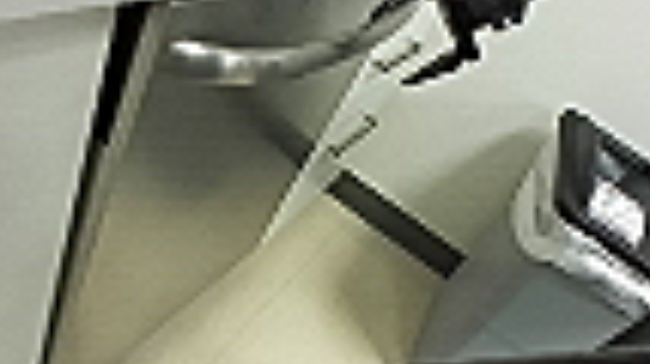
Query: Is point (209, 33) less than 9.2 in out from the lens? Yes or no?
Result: No
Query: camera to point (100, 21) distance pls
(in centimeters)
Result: About 38.2 cm
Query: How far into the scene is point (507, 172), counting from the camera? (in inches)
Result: About 58.8 in
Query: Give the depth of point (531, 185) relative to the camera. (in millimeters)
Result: About 1118 mm
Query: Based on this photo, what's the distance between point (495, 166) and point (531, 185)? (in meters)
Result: About 0.388 m
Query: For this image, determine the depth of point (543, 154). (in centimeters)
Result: About 118.7 cm
